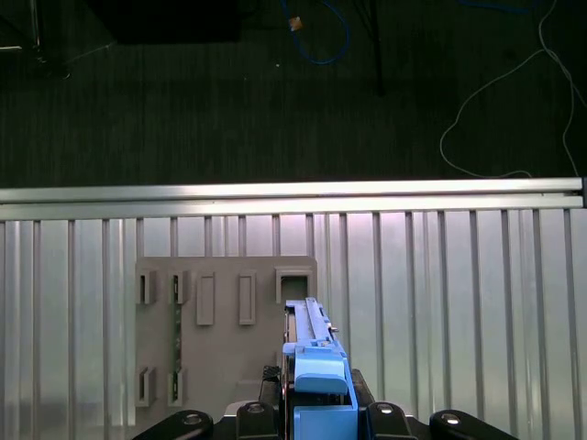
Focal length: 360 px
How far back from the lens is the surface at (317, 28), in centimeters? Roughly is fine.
Approximately 126 cm.
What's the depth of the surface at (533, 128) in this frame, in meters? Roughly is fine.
Approximately 1.29 m.
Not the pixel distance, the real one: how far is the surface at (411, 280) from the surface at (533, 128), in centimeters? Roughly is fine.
Approximately 119 cm.
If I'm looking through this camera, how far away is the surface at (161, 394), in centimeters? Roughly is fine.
Approximately 40 cm.
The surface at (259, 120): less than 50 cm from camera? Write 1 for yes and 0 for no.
0
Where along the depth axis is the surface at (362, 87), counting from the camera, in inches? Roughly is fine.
Approximately 50 in.
